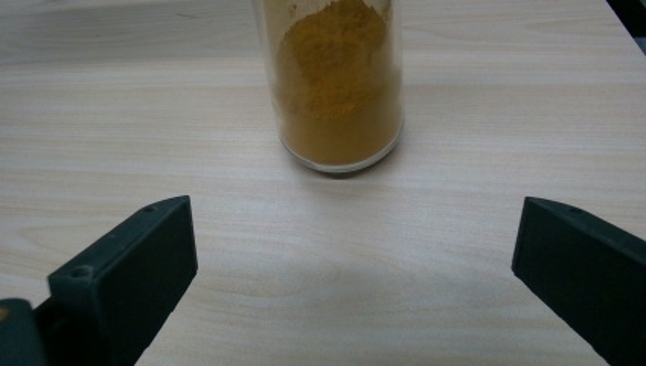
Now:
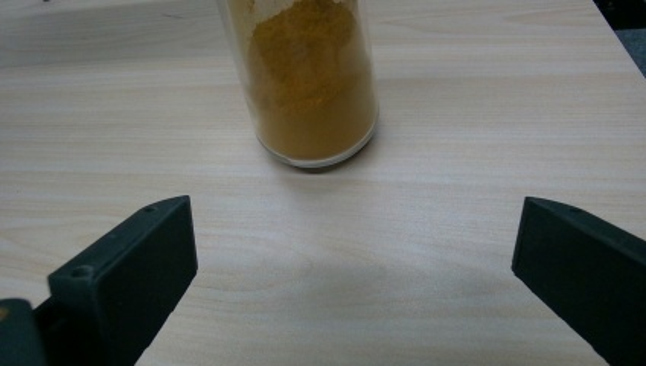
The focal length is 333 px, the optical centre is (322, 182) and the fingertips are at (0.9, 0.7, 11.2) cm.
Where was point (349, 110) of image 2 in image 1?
[378, 116]
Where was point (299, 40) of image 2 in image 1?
[331, 45]
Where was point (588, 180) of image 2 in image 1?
[617, 191]
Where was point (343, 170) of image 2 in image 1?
[368, 175]
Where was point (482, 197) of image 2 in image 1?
[509, 206]
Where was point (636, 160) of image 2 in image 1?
out of view
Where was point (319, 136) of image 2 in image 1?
[346, 142]
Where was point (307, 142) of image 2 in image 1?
[334, 147]
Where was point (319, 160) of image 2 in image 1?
[344, 166]
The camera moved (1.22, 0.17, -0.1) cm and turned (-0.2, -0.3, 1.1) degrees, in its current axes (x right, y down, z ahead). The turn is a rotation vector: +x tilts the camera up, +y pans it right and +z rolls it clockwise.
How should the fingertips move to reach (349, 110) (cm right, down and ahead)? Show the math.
Match in image 1: (378, 116)
Lens distortion: small
Without the rotation = (378, 116) rotated by (0.2, 0.3, -1.1) degrees = (379, 114)
Parallax in x = 379 - 349 = 30 px
Pixels from centre = 379 - 322 = 57 px
Depth = (focal length * move right - pixels from centre * move ahead) / parallax = (333 * 1.22 - 57 * (-0.1)) / 30 = (406.26 - (-5.7)) / 30 = 411.96 / 30 = 13.7 cm
Right of the camera = (x - centre x) * depth / focal length = (349 - 322) * 13.7 / 333 = 1.1 cm
Down from the camera = (y - centre y) * depth / focal length = (110 - 182) * 13.7 / 333 = -3.0 cm
From the fingertips = (right, down, depth) - fingertips = (1.1, -3.0, 13.7) - (0.9, 0.7, 11.2) = (0.2, -3.7, 2.5) cm
Is that point where the fingertips would close? no
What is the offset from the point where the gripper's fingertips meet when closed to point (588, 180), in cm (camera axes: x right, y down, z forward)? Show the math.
Match in image 1: (617, 191)
Lens distortion: small
Without the rotation = (617, 191) rotated by (0.2, 0.3, -1.1) degrees = (620, 184)
Parallax in x = 620 - 588 = 32 px
Pixels from centre = 620 - 322 = 298 px
Depth = (focal length * move right - pixels from centre * move ahead) / parallax = (333 * 1.22 - 298 * (-0.1)) / 32 = (406.26 - (-29.8)) / 32 = 436.06 / 32 = 13.6 cm
Right of the camera = (x - centre x) * depth / focal length = (588 - 322) * 13.6 / 333 = 10.9 cm
Down from the camera = (y - centre y) * depth / focal length = (180 - 182) * 13.6 / 333 = -0.1 cm
From the fingertips = (right, down, depth) - fingertips = (10.9, -0.1, 13.6) - (0.9, 0.7, 11.2) = (10.0, -0.8, 2.4) cm
Is that point where the fingertips would close? no
